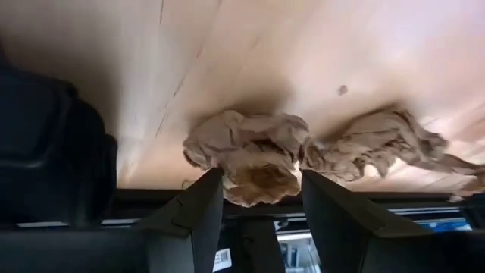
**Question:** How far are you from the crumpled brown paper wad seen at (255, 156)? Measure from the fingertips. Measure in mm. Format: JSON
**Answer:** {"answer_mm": 13}

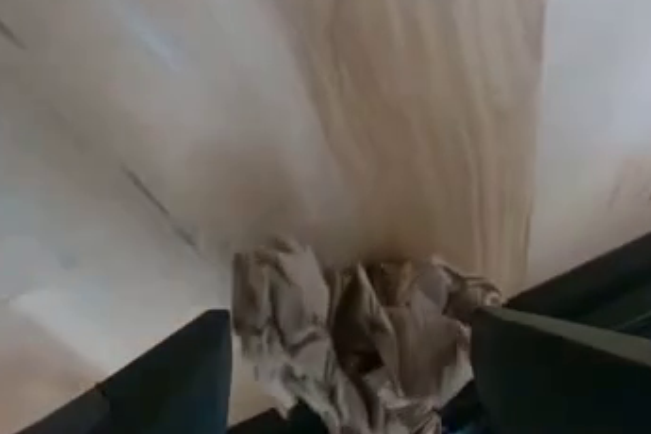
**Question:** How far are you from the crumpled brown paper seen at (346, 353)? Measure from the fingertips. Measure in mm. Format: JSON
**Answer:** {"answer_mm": 7}

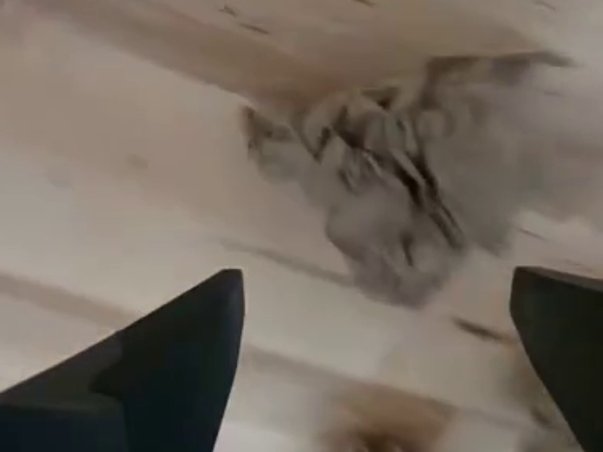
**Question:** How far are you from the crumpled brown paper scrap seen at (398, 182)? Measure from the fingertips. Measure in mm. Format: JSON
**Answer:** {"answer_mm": 47}

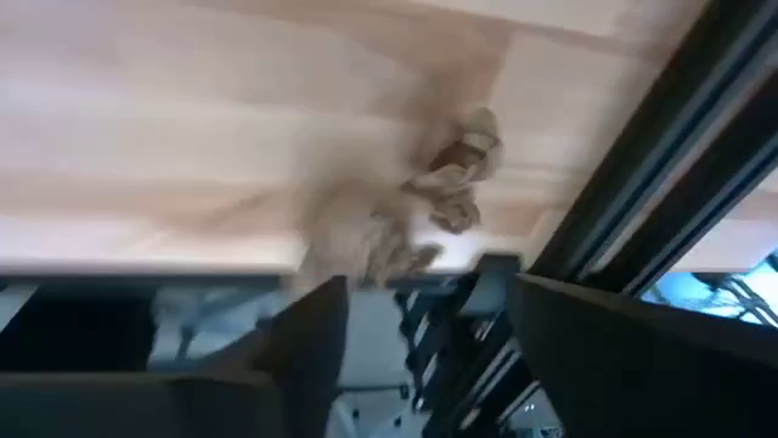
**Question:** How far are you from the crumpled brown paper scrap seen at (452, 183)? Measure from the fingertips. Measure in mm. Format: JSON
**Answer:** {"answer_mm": 87}

